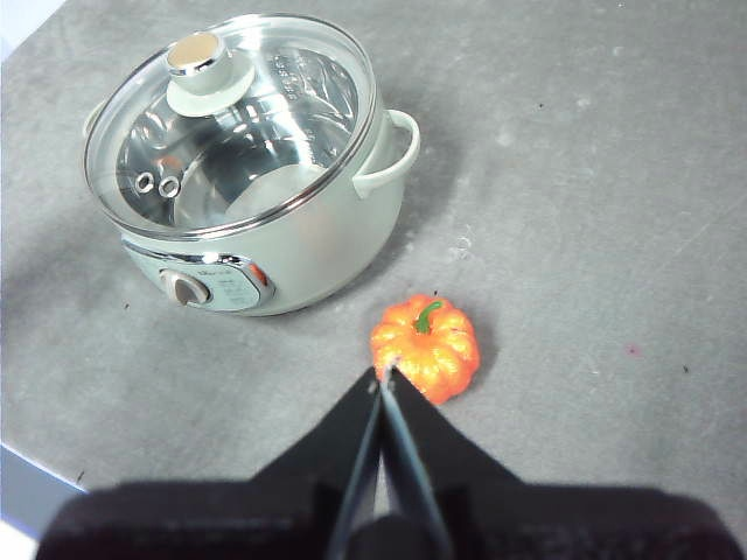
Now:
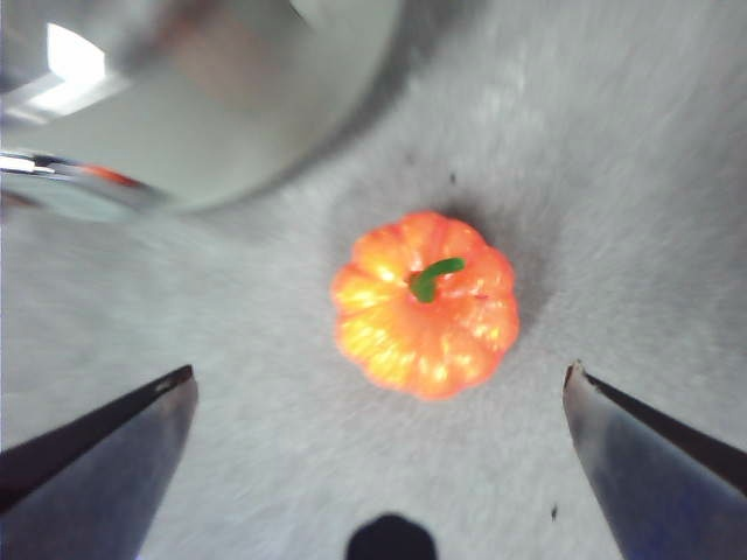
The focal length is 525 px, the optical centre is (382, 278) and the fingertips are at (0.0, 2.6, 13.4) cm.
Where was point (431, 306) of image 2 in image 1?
[426, 335]
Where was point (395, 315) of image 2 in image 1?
[406, 342]
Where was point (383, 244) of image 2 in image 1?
[399, 308]
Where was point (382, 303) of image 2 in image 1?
[399, 336]
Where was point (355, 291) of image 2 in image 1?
[384, 333]
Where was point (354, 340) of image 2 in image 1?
[384, 358]
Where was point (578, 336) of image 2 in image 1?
[518, 372]
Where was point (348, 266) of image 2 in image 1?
[380, 323]
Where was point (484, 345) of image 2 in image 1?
[458, 355]
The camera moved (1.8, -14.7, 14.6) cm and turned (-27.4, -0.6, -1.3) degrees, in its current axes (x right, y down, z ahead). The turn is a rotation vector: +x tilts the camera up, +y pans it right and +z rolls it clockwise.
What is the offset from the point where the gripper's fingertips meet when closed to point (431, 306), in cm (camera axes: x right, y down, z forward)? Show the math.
In image 1: (426, 335)
Lens distortion: small
With the camera's turn undone = (426, 335) rotated by (27.4, 0.6, 1.3) degrees = (436, 75)
Parallax in y = 75 − 306 = -231 px
Pixels from centre = 75 − 278 = -203 px
Depth = (focal length × move down − pixels from centre × move ahead) / parallax = (525 × (-14.7) − (-203) × 14.6) / (-231) = (-7717.5 − (-2963.8)) / (-231) = -4753.7 / (-231) = 20.6 cm
Right of the camera = (x − centre x) × depth / focal length = (431 − 382) × 20.6 / 525 = 1.9 cm
Down from the camera = (y − centre y) × depth / focal length = (306 − 278) × 20.6 / 525 = 1.1 cm
From the fingertips = (right, down, depth) − fingertips = (1.9, 1.1, 20.6) − (0.0, 2.6, 13.4) = (1.9, -1.5, 7.2) cm
Would the fingertips close on that exact spot? no
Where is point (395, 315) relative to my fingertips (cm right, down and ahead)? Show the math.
In image 1: (406, 342)
Lens distortion: small
With the camera's turn undone = (406, 342) rotated by (27.4, 0.6, 1.3) degrees = (415, 83)
Parallax in y = 83 − 315 = -232 px
Pixels from centre = 83 − 278 = -195 px
Depth = (focal length × move down − pixels from centre × move ahead) / parallax = (525 × (-14.7) − (-195) × 14.6) / (-232) = (-7717.5 − (-2847)) / (-232) = -4870.5 / (-232) = 21.0 cm
Right of the camera = (x − centre x) × depth / focal length = (395 − 382) × 21.0 / 525 = 0.5 cm
Down from the camera = (y − centre y) × depth / focal length = (315 − 278) × 21.0 / 525 = 1.5 cm
From the fingertips = (right, down, depth) − fingertips = (0.5, 1.5, 21.0) − (0.0, 2.6, 13.4) = (0.5, -1.1, 7.6) cm
Would the fingertips close on that exact spot? no
